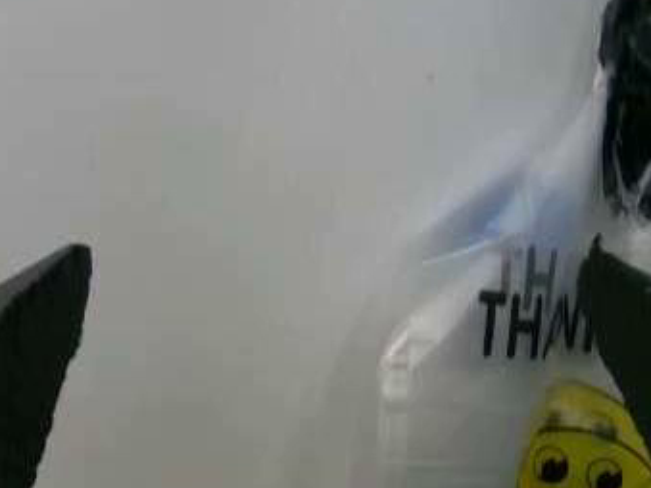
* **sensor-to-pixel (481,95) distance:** 41 cm
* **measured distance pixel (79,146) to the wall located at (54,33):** 5 cm
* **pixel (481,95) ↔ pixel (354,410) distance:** 18 cm
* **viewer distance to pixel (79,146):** 37 cm
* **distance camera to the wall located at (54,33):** 36 cm
